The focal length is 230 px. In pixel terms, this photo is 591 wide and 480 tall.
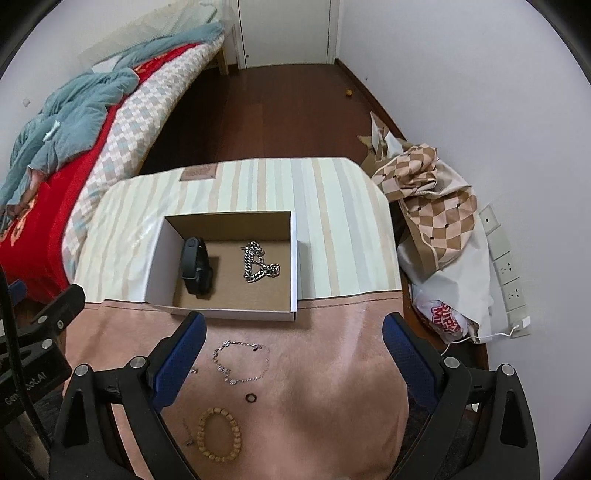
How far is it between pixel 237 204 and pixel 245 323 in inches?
7.56

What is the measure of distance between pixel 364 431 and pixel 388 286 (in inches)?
8.21

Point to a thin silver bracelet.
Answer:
(240, 360)

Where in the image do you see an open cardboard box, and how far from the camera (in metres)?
[294,259], 0.244 metres

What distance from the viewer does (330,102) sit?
1.31 metres

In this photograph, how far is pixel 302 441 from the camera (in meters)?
0.21

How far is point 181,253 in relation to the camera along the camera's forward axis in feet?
1.05

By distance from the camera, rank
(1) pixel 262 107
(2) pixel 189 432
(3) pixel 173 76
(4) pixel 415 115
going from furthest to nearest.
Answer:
(1) pixel 262 107, (4) pixel 415 115, (3) pixel 173 76, (2) pixel 189 432

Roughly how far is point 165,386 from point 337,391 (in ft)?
0.81

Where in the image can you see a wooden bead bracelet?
(219, 434)

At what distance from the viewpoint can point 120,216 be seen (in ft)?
1.18

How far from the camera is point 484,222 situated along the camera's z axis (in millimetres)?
576

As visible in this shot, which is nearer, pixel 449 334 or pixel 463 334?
pixel 463 334

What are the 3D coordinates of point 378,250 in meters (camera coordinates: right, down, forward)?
(0.125, -0.001, 0.325)

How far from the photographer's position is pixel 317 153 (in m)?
1.07

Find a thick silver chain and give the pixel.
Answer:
(259, 268)

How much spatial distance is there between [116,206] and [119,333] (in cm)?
27.0

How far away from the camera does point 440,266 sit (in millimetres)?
590

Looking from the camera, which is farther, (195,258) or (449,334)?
(449,334)

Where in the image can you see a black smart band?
(196, 266)

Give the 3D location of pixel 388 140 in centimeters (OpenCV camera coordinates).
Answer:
(37.5, -43.5, 77.1)

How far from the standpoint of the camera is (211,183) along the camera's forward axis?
38.4 cm
